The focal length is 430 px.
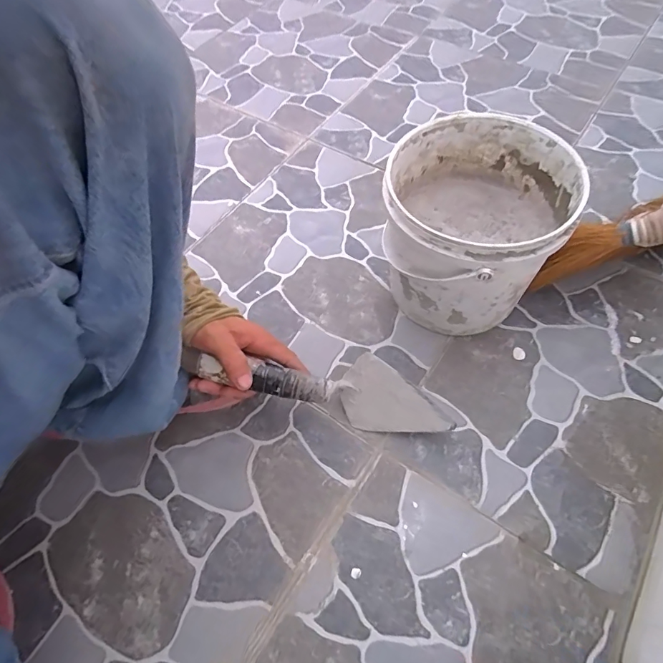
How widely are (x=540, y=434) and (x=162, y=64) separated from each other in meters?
0.49

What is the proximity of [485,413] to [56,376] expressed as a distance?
43.1 cm

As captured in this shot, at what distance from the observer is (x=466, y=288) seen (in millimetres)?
464

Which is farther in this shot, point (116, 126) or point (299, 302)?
point (299, 302)

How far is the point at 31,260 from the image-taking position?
0.673ft

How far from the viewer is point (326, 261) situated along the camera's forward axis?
2.107 feet

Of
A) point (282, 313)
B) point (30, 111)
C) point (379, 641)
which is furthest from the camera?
point (282, 313)

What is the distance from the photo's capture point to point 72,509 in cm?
47.8

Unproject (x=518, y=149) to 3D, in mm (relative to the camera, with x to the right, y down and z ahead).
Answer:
(220, -215, 510)

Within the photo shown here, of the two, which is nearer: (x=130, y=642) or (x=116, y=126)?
(x=116, y=126)

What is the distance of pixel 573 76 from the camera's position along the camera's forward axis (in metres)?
0.85

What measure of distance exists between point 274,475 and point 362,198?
0.46m

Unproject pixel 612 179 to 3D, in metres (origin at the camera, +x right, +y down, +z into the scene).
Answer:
(0.456, -0.247, 0.700)

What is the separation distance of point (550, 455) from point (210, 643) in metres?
0.40

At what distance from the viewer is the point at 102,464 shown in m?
0.50

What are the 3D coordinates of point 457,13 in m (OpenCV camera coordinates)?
(0.284, -0.718, 0.975)

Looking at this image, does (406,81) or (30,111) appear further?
(406,81)

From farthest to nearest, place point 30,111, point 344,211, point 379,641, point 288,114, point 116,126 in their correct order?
point 288,114 → point 344,211 → point 379,641 → point 116,126 → point 30,111

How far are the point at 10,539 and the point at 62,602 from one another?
0.10m

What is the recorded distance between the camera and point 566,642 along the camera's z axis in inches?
15.32

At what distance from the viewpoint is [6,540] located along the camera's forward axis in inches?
18.30

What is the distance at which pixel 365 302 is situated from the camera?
1.973ft

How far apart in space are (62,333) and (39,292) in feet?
0.20
